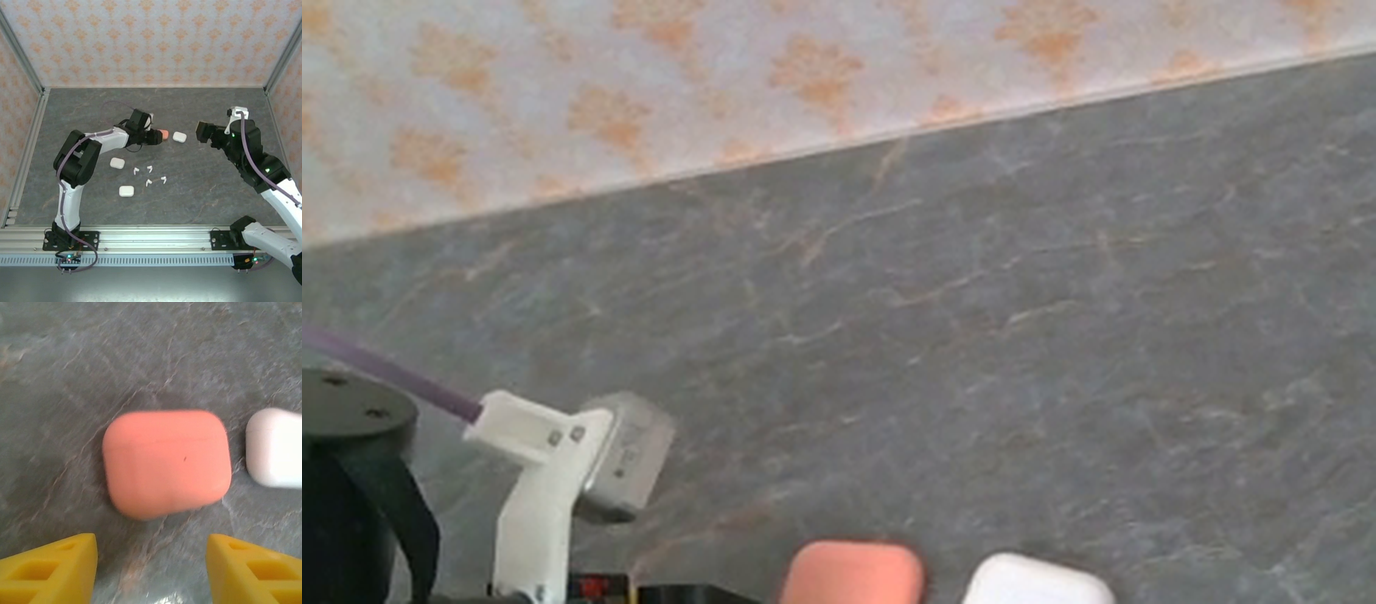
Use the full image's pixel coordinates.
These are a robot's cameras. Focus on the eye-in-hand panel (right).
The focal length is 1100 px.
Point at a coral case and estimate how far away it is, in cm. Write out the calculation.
Pixel: (852, 590)
Edges: (782, 590), (924, 600)
Size in pixels = √((924 - 782)² + (600 - 590)²) = 142 px
Actual size ≈ 6.0 cm
Distance from the camera = focal length × actual size / size in pixels = 1100 × 6.0 / 142 = 46.5 cm
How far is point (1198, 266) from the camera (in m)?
0.525
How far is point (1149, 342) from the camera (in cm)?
50.6
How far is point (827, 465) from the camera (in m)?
0.518
